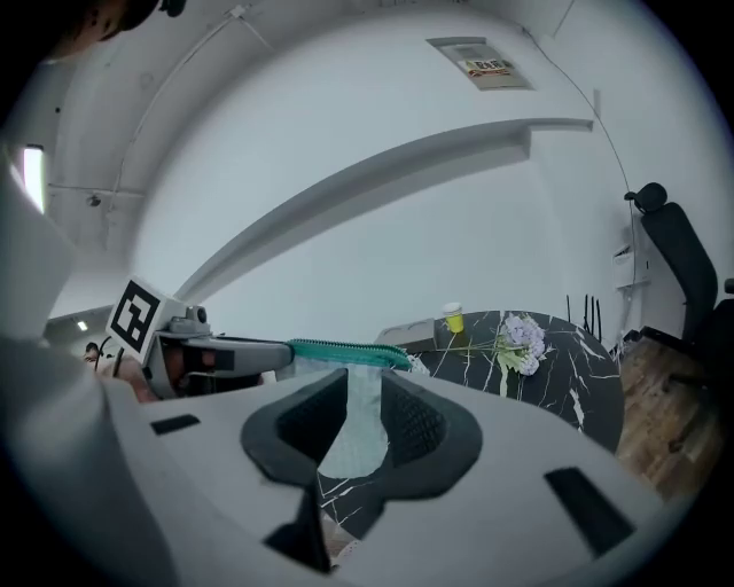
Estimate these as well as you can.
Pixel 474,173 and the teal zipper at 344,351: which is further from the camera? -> Between the teal zipper at 344,351 and pixel 474,173, the one that lies farther from the camera is pixel 474,173.
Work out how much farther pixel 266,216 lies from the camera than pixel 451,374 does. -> The offset in depth of pixel 266,216 relative to pixel 451,374 is 34.7 centimeters.
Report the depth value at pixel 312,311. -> Pixel 312,311 sits 91.2 centimeters from the camera.
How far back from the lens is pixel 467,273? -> Measured from the camera, pixel 467,273 is 73.7 centimeters away.
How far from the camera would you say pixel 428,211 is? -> The range from the camera to pixel 428,211 is 73.6 centimeters.
